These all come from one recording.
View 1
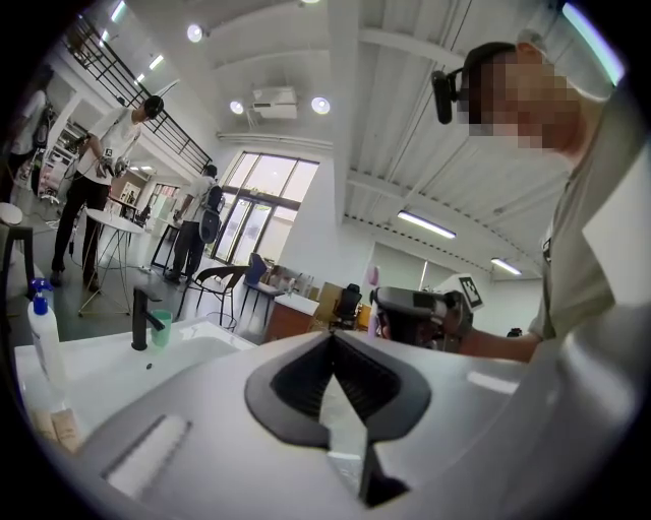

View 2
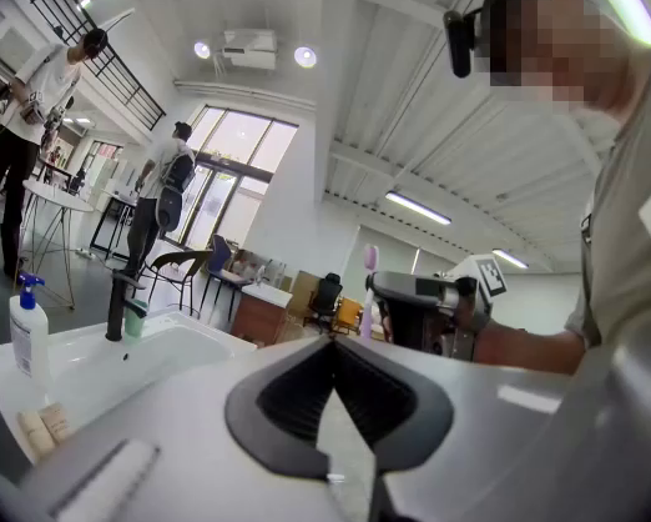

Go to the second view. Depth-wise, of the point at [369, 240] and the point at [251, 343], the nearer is the point at [251, 343].
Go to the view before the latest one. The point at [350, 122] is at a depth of 1.3 metres.
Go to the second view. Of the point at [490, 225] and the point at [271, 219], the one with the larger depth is the point at [271, 219].
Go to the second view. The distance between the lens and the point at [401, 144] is 2.0 metres.
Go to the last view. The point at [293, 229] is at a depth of 4.3 metres.
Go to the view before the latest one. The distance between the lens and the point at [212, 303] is 1.7 metres.
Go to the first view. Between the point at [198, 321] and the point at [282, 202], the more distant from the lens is the point at [282, 202].
